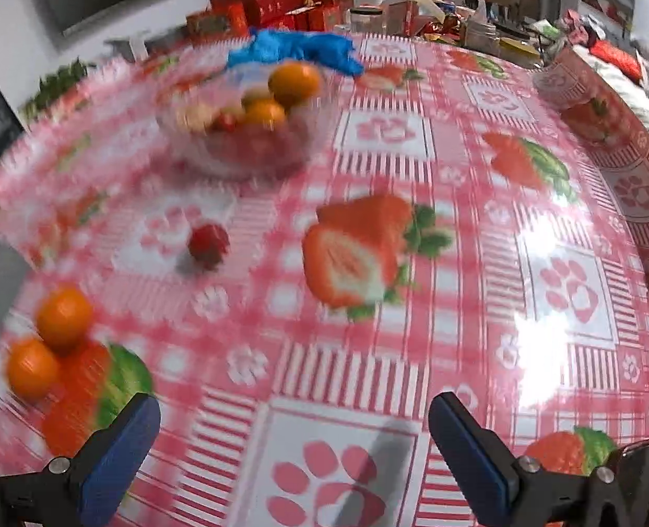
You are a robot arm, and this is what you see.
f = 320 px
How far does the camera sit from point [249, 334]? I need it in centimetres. 14.8 cm.
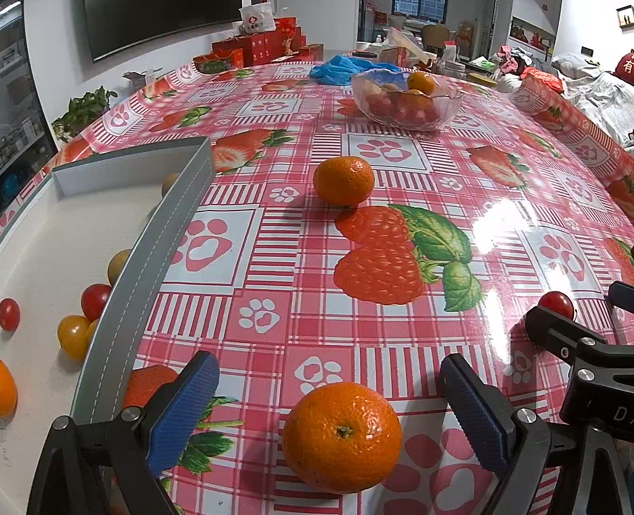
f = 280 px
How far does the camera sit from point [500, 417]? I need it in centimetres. 5.8 cm.
